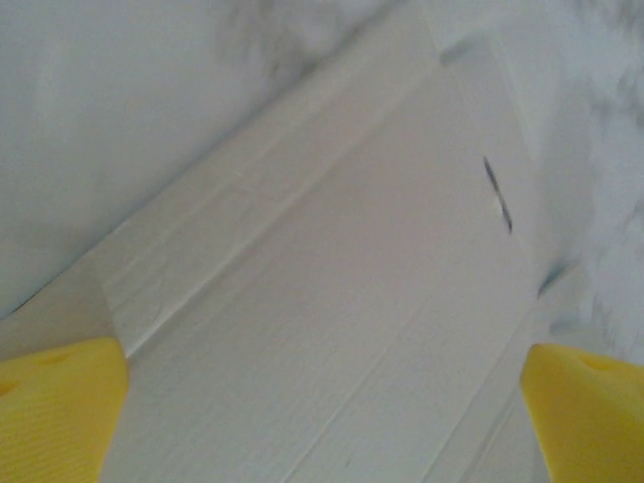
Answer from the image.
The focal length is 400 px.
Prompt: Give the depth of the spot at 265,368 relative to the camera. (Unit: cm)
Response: about 11.8 centimeters

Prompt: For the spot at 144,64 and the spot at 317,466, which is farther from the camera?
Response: the spot at 317,466

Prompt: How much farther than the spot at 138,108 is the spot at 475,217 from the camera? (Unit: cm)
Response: about 7.7 centimeters

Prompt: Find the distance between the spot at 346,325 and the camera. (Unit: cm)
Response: about 13.5 centimeters

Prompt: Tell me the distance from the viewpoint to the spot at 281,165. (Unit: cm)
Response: about 11.5 centimeters

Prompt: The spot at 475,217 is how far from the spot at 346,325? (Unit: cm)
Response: about 7.8 centimeters

